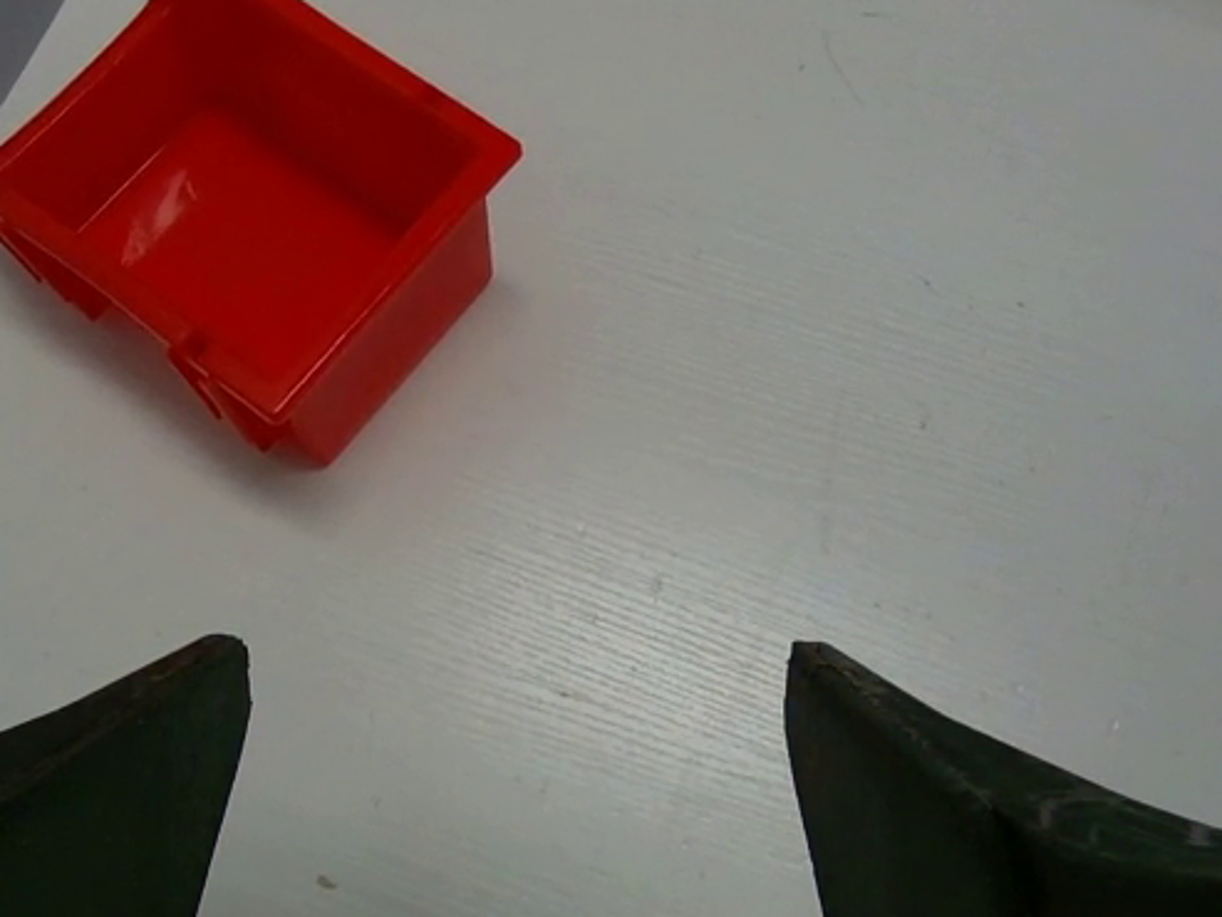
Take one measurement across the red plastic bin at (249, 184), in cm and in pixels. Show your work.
Actual size ≈ 16.4 cm
Opposite edges: (89, 66), (439, 334)
Size in pixels = √((439 − 89)² + (334 − 66)²) = 441 px
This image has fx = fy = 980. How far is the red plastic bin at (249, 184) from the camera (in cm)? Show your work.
Distance from the camera = focal length × actual size ÷ size in pixels = 980 × 16.4 ÷ 441 = 36.4 cm
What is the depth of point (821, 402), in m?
0.370
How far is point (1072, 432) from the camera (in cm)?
36.8
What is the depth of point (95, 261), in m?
0.298
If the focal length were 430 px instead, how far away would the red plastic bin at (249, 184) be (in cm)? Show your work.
Distance from the camera = focal length × actual size ÷ size in pixels = 430 × 16.4 ÷ 441 = 16.0 cm
